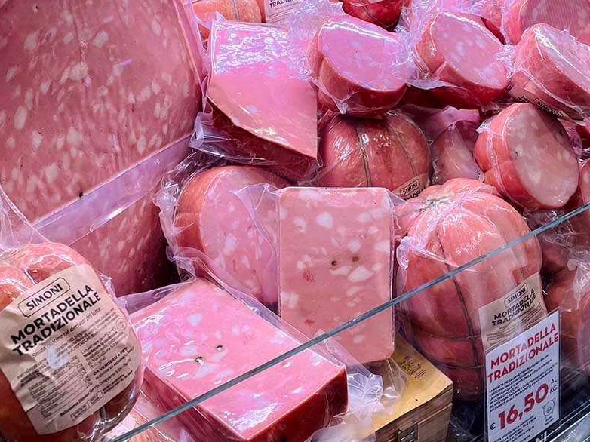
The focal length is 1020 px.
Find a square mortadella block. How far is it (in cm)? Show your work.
Position in the image: (337, 265)
Endpoints: (323, 188), (359, 360)
Size in pixels = sqrt((359 - 323)**2 + (360 - 188)**2) = 176 px
Physical size ~ 13.8 cm
Depth = focal length * physical size / size in pixels = 1020 * 13.8 / 176 = 80.0 cm
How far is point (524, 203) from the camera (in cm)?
87.1
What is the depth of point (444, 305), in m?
0.80
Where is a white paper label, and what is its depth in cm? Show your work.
Position in the image: (62, 348)
Endpoints: (57, 431), (68, 268)
Size in pixels = sqrt((68 - 57)**2 + (431 - 268)**2) = 163 px
Physical size ~ 9.4 cm
Depth = focal length * physical size / size in pixels = 1020 * 9.4 / 163 = 58.8 cm
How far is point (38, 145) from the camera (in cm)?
76.4
